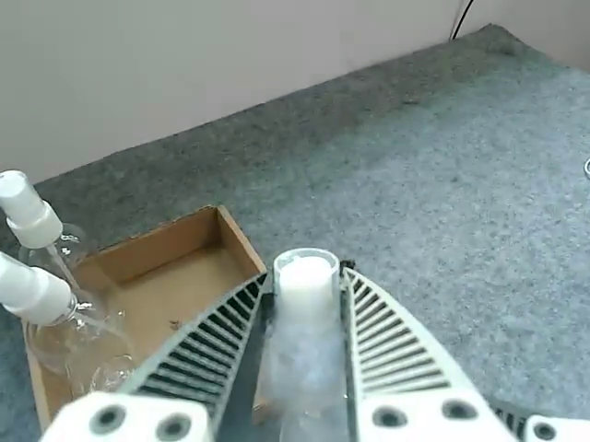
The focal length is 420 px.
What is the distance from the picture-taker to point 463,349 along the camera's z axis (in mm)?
297

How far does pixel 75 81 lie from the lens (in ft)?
1.232

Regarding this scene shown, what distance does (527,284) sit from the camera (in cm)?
33.2

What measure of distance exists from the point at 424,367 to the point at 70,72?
1.294ft

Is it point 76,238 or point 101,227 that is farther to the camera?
point 101,227

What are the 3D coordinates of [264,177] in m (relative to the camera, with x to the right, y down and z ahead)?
(-0.031, -0.044, 0.418)

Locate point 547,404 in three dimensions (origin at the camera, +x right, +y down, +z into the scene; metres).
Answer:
(0.164, 0.120, 0.271)

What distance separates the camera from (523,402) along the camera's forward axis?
0.272 m

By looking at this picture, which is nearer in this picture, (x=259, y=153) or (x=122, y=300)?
(x=122, y=300)

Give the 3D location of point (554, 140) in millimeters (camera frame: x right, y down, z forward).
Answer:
(281, -87, 452)

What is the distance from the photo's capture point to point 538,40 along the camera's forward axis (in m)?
0.730

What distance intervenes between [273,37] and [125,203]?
0.237 m

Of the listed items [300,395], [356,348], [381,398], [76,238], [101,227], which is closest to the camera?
[381,398]

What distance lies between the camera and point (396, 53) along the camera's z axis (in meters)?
0.574

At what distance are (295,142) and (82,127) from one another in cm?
21.3

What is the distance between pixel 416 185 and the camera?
407mm

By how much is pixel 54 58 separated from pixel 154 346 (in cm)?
25.7

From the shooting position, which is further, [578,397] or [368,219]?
[368,219]

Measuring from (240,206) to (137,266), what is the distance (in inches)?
4.22

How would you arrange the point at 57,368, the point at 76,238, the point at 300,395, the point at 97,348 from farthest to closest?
the point at 97,348, the point at 57,368, the point at 76,238, the point at 300,395

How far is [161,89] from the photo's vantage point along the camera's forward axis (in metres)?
0.425

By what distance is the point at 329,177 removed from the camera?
0.417 m

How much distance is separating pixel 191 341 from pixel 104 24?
1.162 ft
